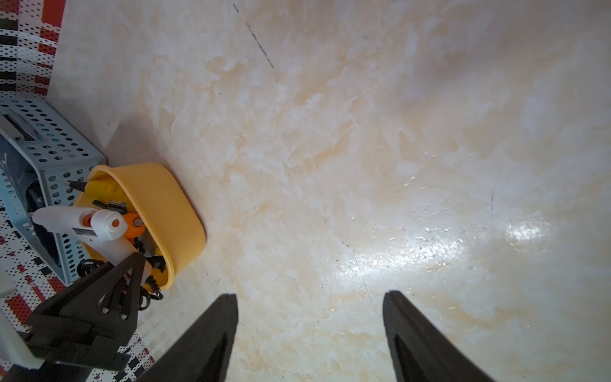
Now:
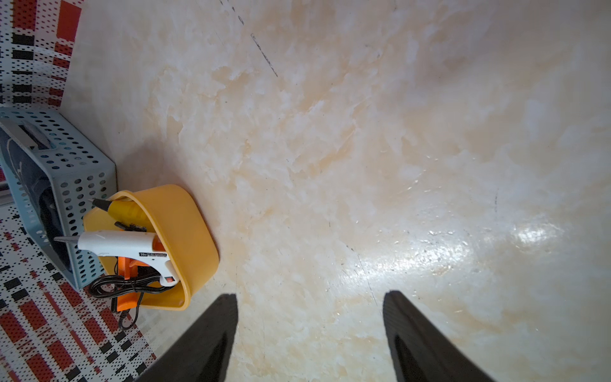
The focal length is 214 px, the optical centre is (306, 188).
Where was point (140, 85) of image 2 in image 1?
[131, 75]
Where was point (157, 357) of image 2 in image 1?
[150, 352]
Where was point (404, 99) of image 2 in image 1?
[403, 94]
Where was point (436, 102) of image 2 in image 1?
[435, 97]
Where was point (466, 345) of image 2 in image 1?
[458, 341]
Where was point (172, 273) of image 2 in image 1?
moved
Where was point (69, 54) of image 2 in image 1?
[55, 41]
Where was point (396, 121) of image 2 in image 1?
[394, 116]
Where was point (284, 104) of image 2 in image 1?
[279, 97]
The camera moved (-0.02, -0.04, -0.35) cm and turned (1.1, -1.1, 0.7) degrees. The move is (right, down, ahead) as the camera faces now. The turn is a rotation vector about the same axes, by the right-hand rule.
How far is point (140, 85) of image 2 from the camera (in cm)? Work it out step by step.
Same point in image 1: (131, 75)
Lens distortion: small, but non-square pixels can throw off triangulation
Depth ~ 29.2 cm
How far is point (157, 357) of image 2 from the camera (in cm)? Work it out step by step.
Same point in image 1: (150, 352)
Lens distortion: small, but non-square pixels can throw off triangulation
Depth ~ 63.7 cm
